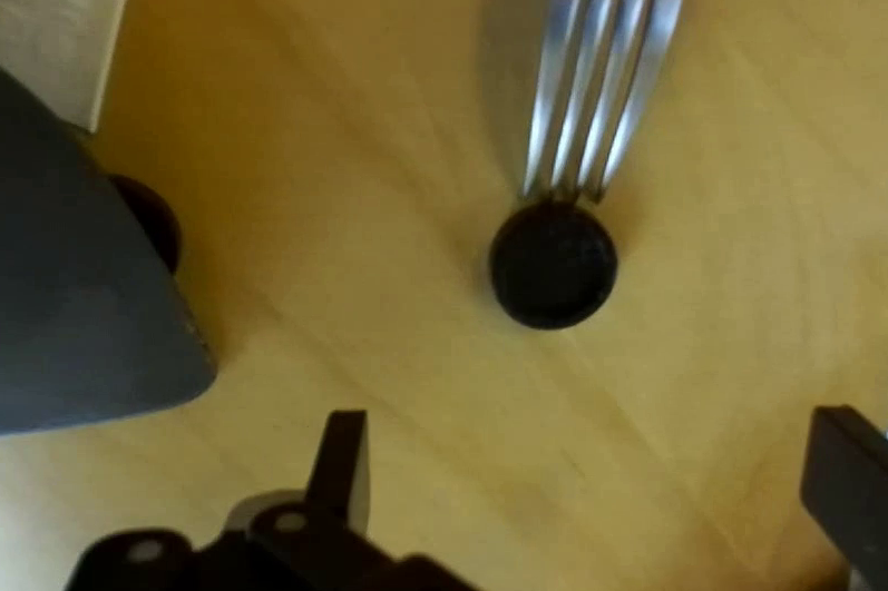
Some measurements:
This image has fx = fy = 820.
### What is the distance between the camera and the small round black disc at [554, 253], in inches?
Roughly 7.7 inches.

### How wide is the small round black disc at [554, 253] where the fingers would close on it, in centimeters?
Roughly 3.0 centimeters.

